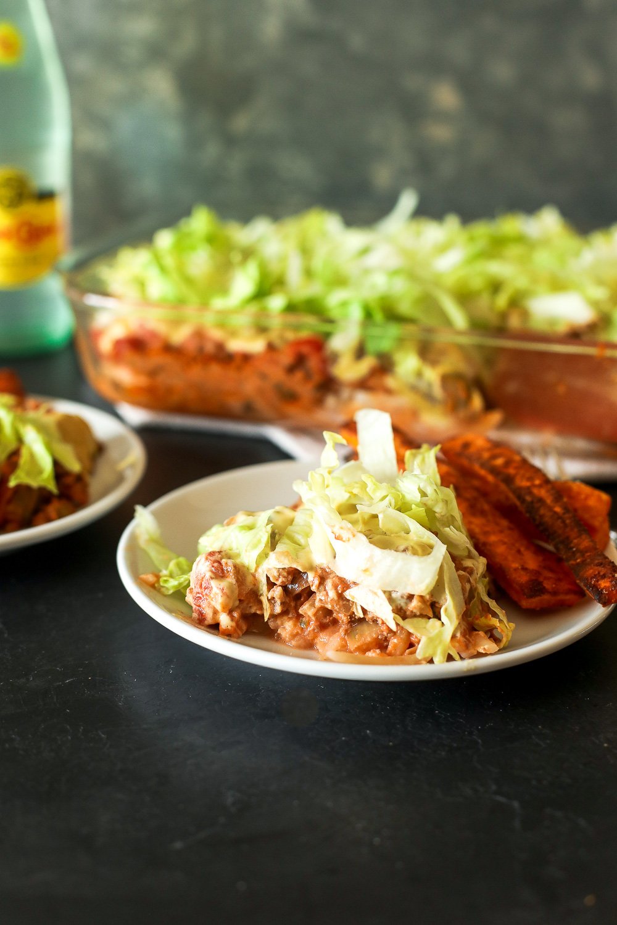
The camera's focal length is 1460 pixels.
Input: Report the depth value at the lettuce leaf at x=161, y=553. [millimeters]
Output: Around 553 millimeters.
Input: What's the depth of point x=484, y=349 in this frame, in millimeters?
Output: Around 701 millimeters.
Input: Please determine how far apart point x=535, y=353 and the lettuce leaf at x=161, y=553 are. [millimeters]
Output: Around 231 millimeters.
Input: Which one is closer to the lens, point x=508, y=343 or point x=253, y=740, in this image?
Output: Point x=253, y=740.
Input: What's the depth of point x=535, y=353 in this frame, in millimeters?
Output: Around 692 millimeters.
